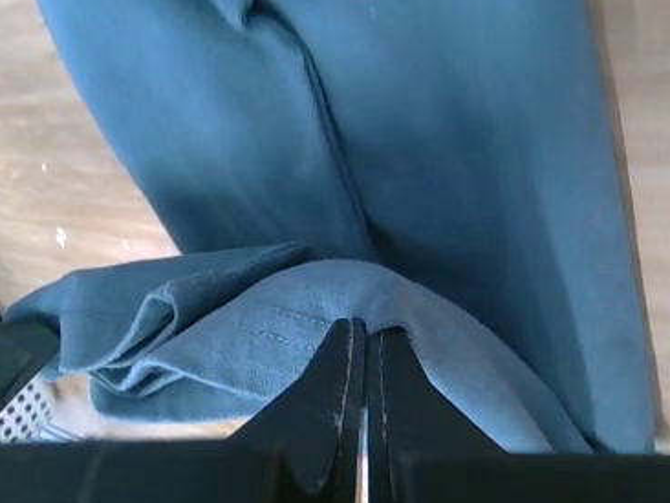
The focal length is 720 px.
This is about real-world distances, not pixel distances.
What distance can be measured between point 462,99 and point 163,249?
0.214 metres

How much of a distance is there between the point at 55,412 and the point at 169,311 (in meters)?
0.545

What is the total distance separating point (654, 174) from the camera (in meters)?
0.177

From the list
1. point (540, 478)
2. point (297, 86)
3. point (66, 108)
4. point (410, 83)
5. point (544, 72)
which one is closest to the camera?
point (540, 478)

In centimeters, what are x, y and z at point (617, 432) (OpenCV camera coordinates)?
(9.3, 6.0, 23.0)

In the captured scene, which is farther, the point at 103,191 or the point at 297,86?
the point at 103,191

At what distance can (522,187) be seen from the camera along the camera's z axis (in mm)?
194

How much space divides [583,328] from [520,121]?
0.070 m

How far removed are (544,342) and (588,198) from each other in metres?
0.057

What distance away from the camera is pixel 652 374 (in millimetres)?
218

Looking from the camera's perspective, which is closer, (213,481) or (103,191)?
(213,481)

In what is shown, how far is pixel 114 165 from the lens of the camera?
34.3 cm

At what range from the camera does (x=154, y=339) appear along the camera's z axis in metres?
0.215

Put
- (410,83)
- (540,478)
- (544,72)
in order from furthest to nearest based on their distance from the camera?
(410,83) → (544,72) → (540,478)

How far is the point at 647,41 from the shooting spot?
0.518ft

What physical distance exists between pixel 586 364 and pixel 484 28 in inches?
4.33

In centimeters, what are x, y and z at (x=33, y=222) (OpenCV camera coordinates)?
(-18.2, -1.8, 44.5)

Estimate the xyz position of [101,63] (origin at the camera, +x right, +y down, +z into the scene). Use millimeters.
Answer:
(-76, -62, 238)

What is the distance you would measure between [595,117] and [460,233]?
0.197ft

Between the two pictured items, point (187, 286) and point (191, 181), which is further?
point (191, 181)

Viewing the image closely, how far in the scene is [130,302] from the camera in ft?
0.785

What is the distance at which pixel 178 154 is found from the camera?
0.252 meters

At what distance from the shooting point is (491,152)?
194 mm
